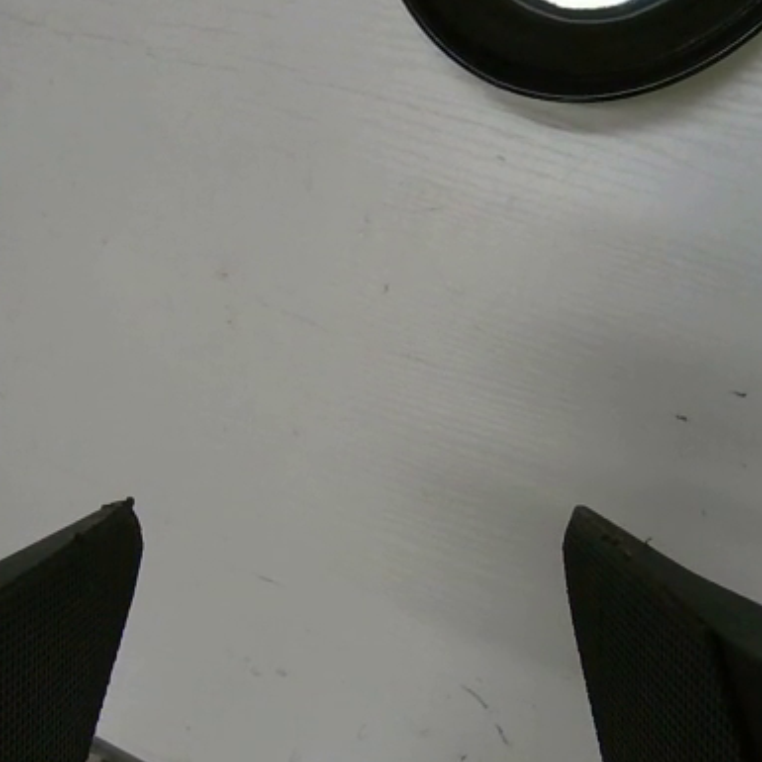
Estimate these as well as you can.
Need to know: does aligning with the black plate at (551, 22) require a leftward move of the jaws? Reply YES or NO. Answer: NO
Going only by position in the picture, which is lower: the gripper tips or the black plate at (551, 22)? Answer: the gripper tips
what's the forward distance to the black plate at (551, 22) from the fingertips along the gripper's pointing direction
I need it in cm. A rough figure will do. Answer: 18 cm
